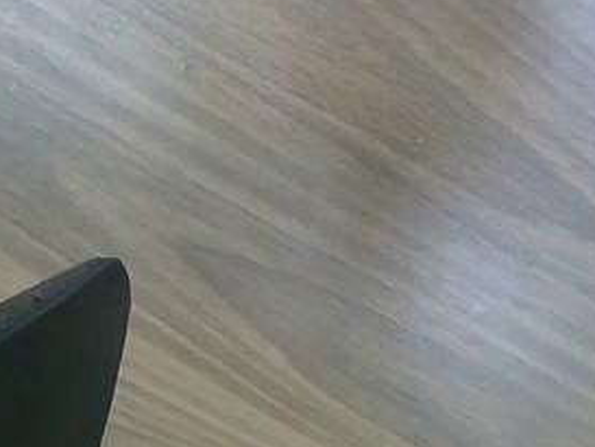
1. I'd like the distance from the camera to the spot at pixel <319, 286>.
Looks like 23.4 centimetres.
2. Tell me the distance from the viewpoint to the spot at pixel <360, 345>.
About 24.0 centimetres from the camera.
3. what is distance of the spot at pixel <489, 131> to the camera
Roughly 21.2 centimetres from the viewpoint.
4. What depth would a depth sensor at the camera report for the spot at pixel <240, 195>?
Approximately 22.7 centimetres.
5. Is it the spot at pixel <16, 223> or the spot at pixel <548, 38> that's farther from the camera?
The spot at pixel <16, 223> is further.
